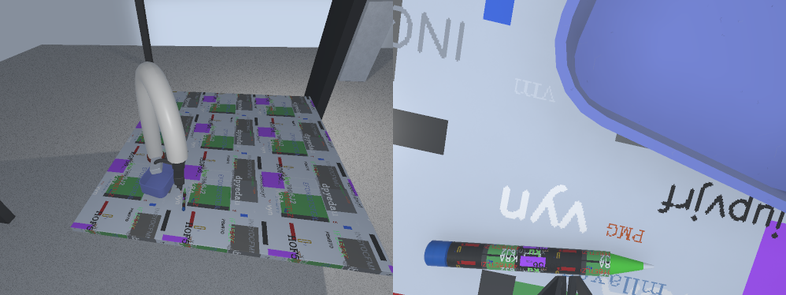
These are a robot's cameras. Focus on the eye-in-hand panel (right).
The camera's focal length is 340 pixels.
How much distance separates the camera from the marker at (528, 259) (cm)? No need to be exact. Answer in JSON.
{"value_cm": 17}
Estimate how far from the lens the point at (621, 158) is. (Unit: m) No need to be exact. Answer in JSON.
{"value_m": 0.17}
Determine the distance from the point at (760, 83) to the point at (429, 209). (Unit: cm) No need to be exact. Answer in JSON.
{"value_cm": 18}
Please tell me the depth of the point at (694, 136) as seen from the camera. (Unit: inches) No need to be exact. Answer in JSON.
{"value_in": 7}
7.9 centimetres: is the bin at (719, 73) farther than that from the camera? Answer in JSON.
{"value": true}
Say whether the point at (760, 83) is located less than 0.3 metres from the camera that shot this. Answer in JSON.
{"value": true}
